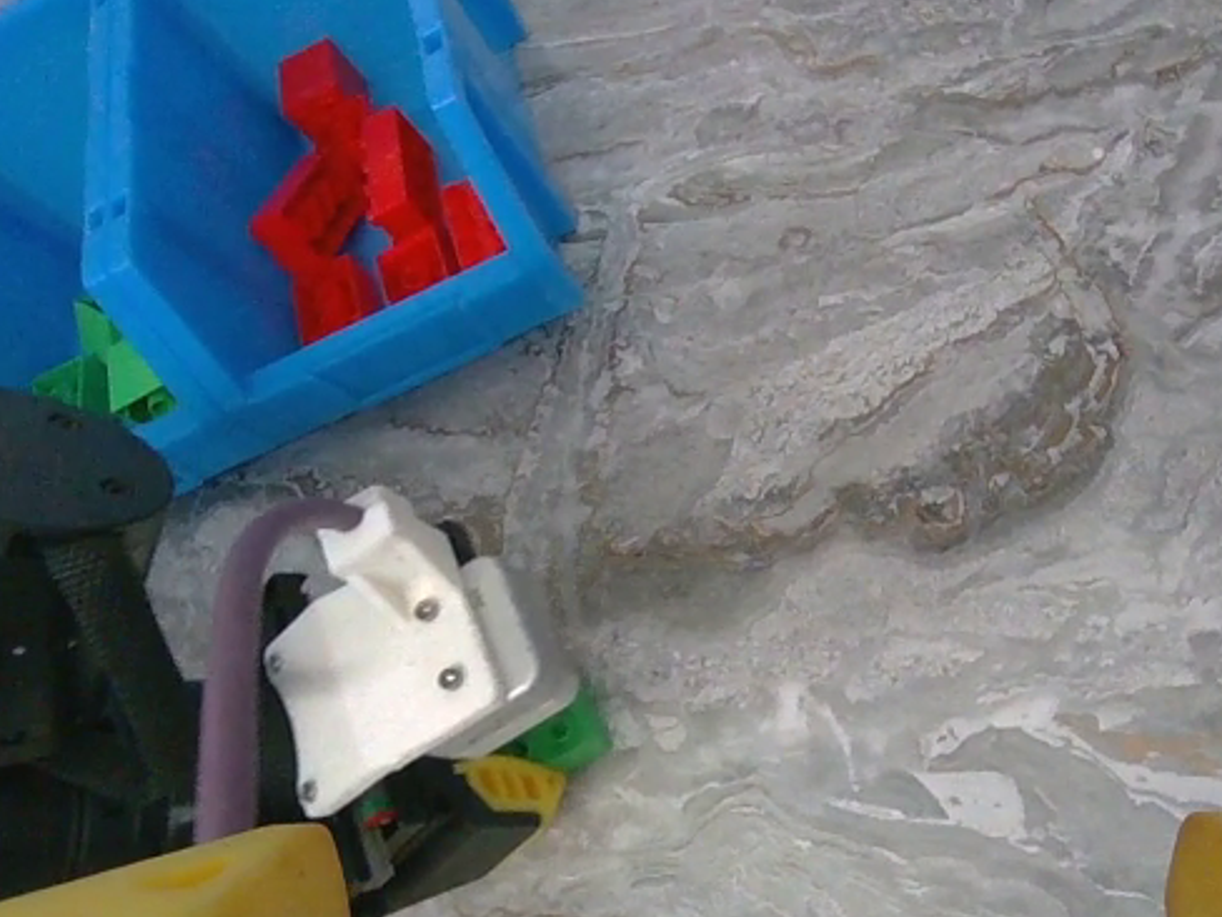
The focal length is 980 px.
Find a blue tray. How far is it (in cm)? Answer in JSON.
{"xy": [118, 139], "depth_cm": 39.1}
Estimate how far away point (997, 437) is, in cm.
35.2
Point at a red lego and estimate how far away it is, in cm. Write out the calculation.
Pixel: (334, 296)
Opposite edges: (297, 313), (371, 276)
Size in pixels = √((371 − 297)² + (313 − 276)²) = 83 px
Actual size ≈ 3.8 cm
Depth = focal length × actual size ÷ size in pixels = 980 × 3.8 ÷ 83 = 44.9 cm
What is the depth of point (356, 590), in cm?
24.8
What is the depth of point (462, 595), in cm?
24.4
